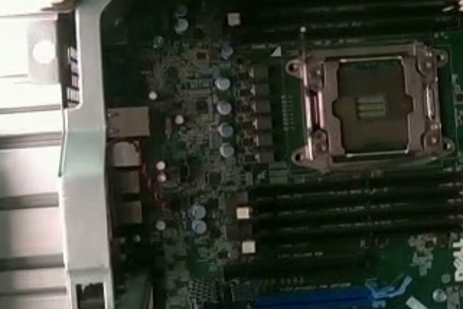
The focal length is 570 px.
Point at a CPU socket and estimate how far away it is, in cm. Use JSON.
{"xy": [371, 109], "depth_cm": 35.2}
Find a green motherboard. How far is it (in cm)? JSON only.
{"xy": [439, 238], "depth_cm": 35.3}
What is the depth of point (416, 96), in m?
0.350
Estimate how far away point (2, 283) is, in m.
0.369
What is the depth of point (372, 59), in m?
0.353
